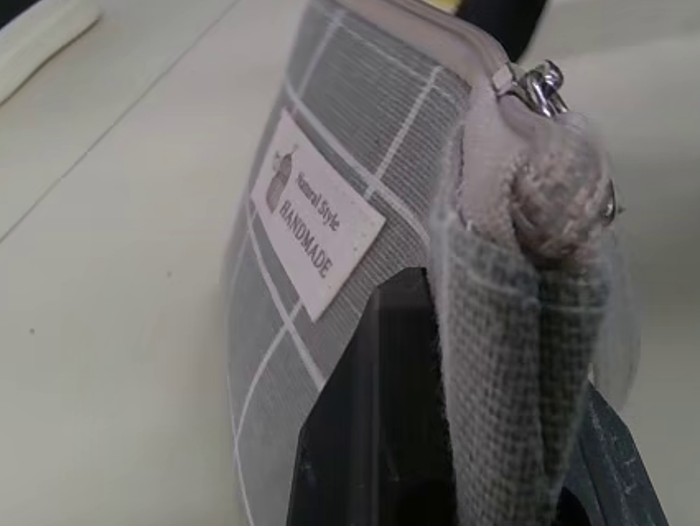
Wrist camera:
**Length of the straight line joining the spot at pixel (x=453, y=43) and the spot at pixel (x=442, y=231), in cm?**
5.3 cm

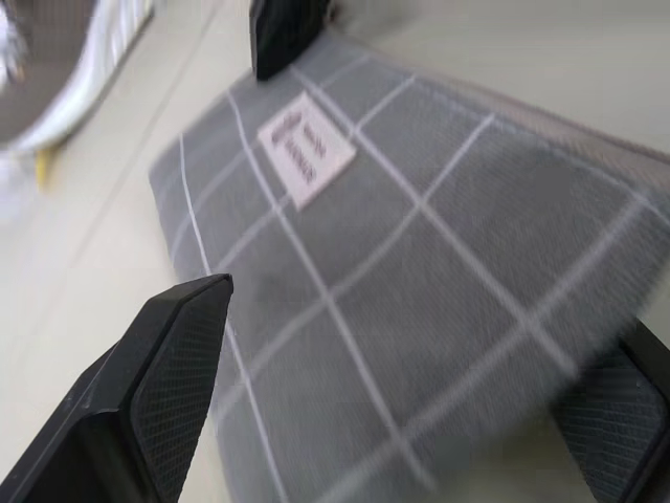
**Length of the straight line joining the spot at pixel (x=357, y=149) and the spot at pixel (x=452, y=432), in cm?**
8.0 cm

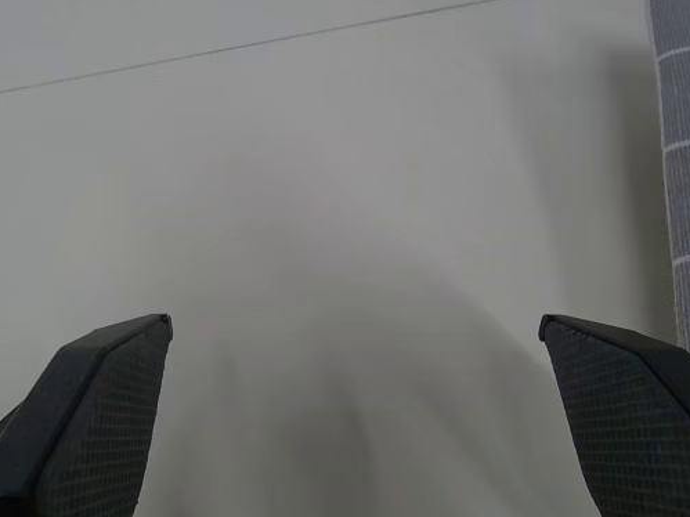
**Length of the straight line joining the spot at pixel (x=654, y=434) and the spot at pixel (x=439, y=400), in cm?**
6.8 cm

